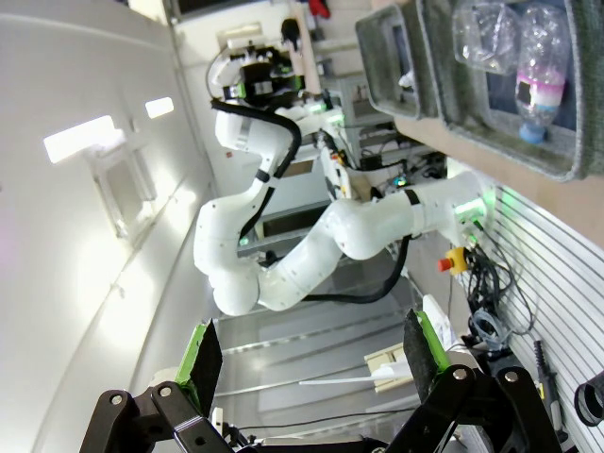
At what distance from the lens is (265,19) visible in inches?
183.41

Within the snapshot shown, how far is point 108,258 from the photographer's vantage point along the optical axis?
219.2 cm

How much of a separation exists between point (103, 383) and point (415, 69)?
7.350ft

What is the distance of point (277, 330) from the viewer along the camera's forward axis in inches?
158.41

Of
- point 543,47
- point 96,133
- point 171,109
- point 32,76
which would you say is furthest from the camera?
point 171,109

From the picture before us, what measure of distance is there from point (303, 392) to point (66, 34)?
400.9cm

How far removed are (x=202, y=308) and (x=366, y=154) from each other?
2.452m

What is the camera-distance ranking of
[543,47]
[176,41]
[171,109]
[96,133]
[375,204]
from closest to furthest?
[543,47] < [375,204] < [96,133] < [171,109] < [176,41]

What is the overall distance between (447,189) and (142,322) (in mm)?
2366

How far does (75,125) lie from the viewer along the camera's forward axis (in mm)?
2107

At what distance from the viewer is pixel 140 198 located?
286.8 cm

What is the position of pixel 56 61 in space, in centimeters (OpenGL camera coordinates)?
(-184.2, 130.7, -188.1)

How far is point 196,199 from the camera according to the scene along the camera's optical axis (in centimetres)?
434.5

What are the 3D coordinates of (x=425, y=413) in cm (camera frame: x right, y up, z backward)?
(3.4, -4.8, -8.0)

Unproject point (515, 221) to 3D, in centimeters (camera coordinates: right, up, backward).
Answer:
(47.7, 3.1, -66.2)

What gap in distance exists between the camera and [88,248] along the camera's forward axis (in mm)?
2002

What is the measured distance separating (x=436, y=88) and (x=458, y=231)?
0.468 meters

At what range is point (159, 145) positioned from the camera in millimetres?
3570

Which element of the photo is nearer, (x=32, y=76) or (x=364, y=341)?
(x=32, y=76)

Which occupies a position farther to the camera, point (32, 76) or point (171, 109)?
point (171, 109)

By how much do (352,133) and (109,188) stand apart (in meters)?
1.864

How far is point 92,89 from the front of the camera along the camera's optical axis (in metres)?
2.379

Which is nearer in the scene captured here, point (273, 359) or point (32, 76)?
point (32, 76)
